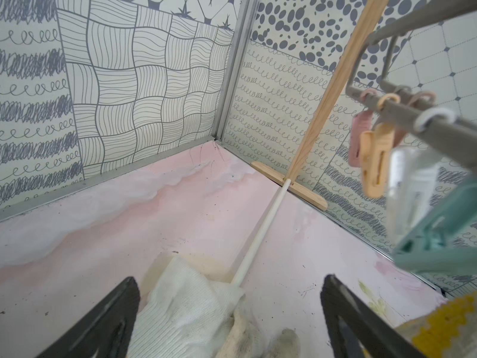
The white glove at (189, 304), left or right of the fingertips, and how much? Report lengths in cm. Just the number. Positive means right.
Answer: -4.5
How far should I advance the hand so its fingertips are level with the white glove at (189, 304)? Report lengths in cm. Just the number.
Answer: 7.7
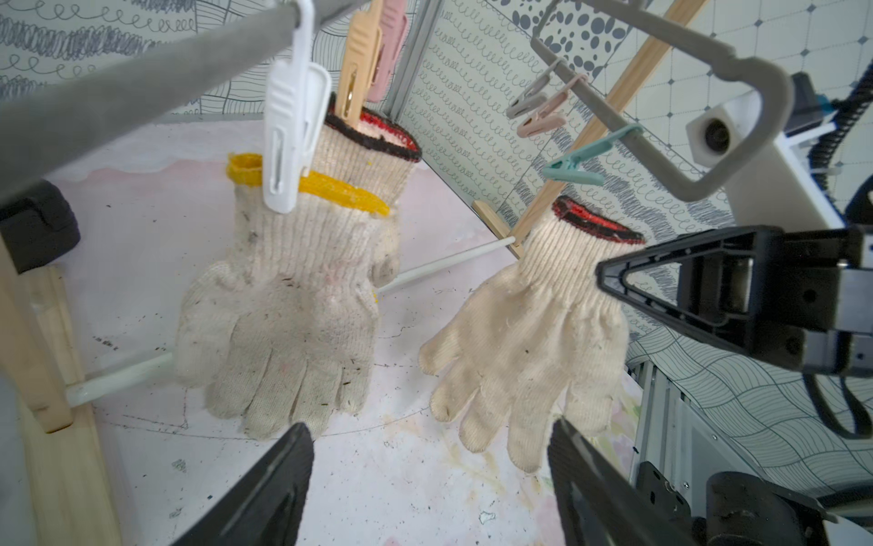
The white peg, left or right of the fingertips, and how much? Report lengths in cm. Just the number. Use signs: + is right.
Answer: -5.3
How far should I advance the hand so its fingertips are level with the white peg? Report lengths in cm. Just the number.
Answer: 6.2
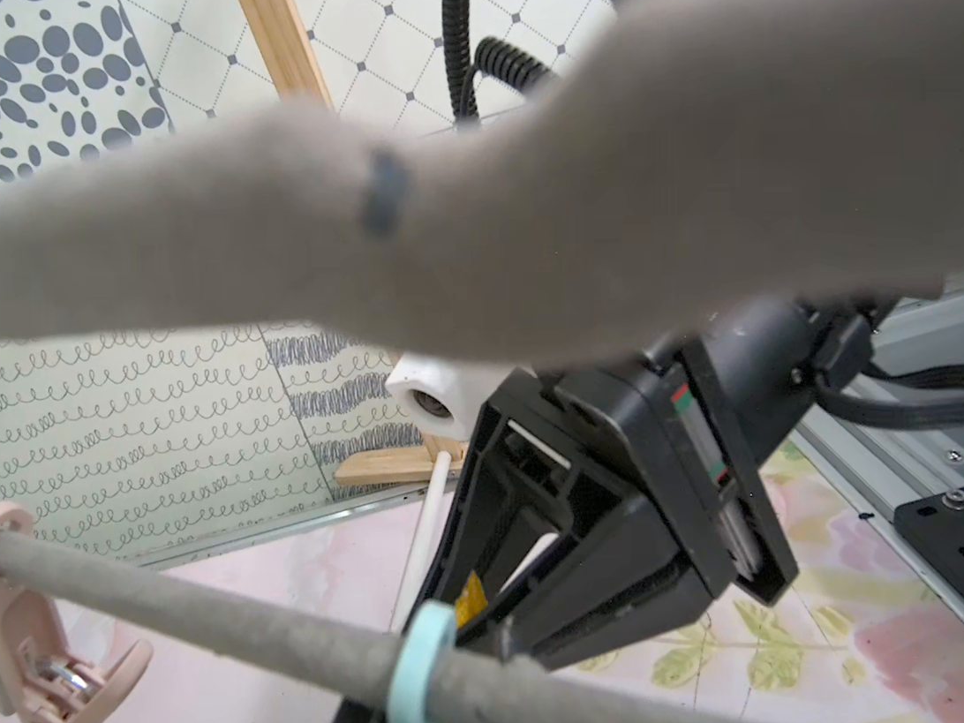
The mint peg at (410, 712), left or right of the fingertips, and how much? Report lengths in cm. Just the number. Use signs: + is right.
Answer: -0.4
